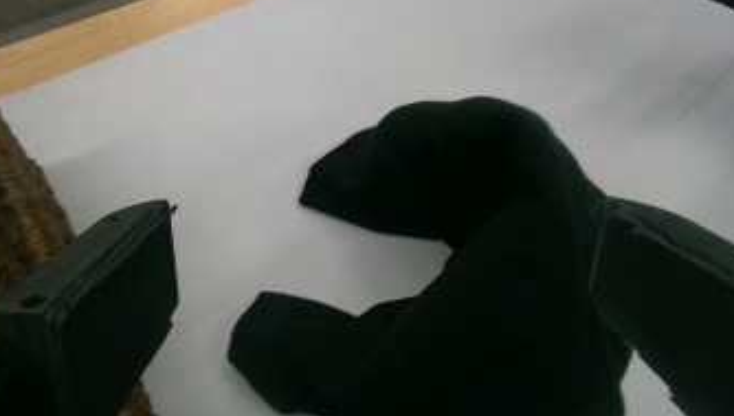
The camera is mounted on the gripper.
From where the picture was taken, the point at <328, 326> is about 0.259 m away.
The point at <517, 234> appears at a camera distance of 0.208 m.
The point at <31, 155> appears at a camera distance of 0.311 m.
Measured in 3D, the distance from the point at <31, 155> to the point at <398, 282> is 0.264 m.
